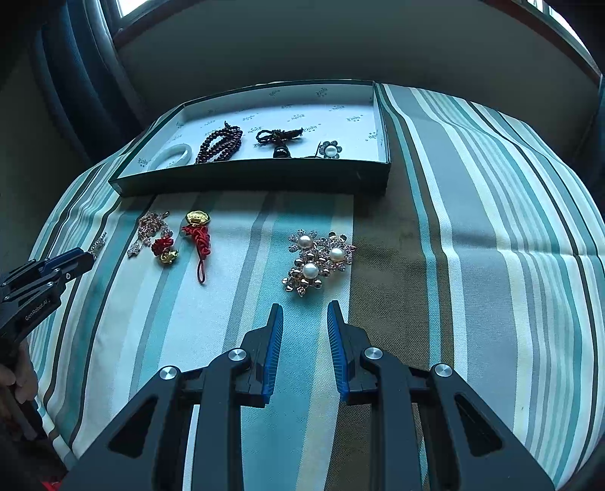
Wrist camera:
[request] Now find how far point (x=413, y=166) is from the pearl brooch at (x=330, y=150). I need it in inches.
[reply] 3.3 inches
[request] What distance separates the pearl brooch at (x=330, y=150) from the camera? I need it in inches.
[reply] 7.8 inches
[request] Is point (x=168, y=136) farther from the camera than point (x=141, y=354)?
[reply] yes
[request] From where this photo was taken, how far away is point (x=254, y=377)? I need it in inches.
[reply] 2.8 inches
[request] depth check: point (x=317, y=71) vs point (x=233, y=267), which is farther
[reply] point (x=317, y=71)
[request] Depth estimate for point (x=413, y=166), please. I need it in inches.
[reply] 7.8 inches
